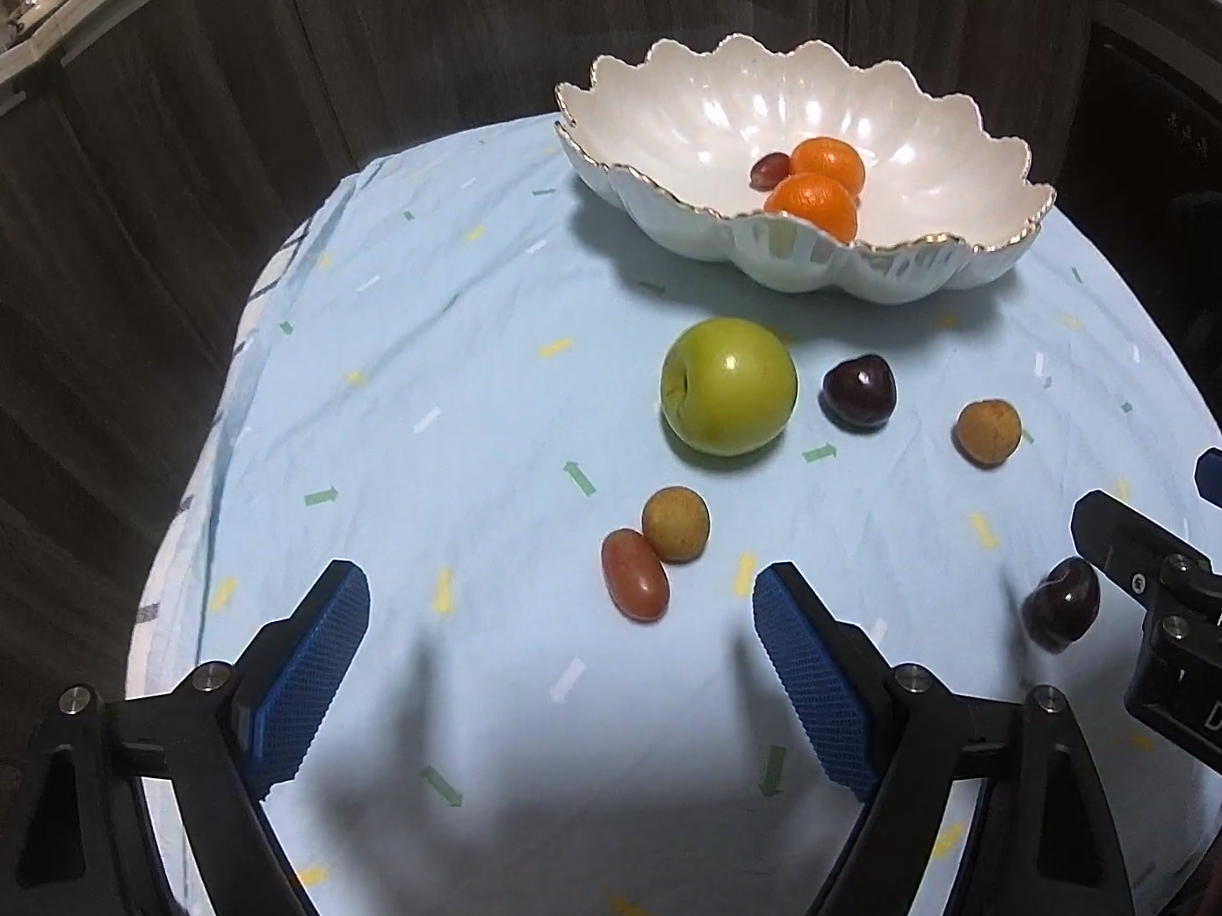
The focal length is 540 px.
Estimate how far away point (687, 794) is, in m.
0.12
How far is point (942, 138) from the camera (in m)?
0.26
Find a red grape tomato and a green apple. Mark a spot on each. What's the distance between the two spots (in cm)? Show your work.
Red grape tomato: at (634, 574), depth ~ 15.5 cm
Green apple: at (729, 399), depth ~ 16.4 cm
Gap in the image plane ~ 6.1 cm
Depth gap = 16.4 - 15.5 = 0.9 cm
Total distance = sqrt(gap in the image plane**2 + depth gap**2) = sqrt(6.1**2 + 0.9**2) = 6.2 cm
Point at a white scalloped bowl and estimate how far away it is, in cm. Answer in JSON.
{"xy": [953, 115], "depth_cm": 24.8}
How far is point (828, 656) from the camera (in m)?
0.08
